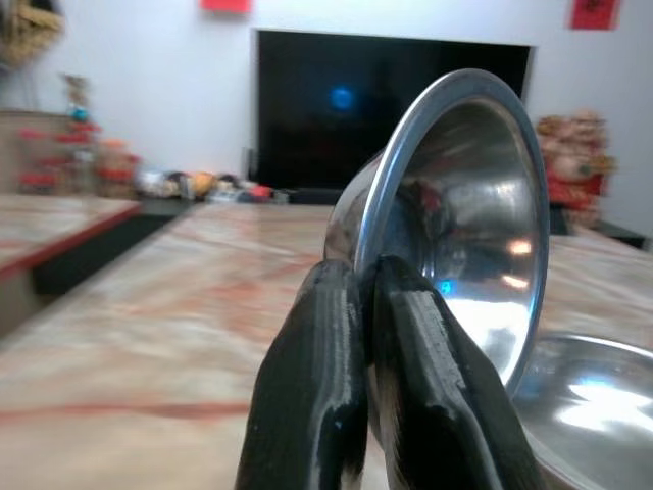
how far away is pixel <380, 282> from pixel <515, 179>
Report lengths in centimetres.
11.0 cm
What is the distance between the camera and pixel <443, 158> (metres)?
0.158 m
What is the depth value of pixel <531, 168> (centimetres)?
16.2 cm
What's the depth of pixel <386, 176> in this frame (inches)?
3.6 in
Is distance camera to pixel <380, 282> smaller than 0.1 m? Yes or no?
yes
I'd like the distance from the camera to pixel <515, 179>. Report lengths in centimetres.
16.5 cm
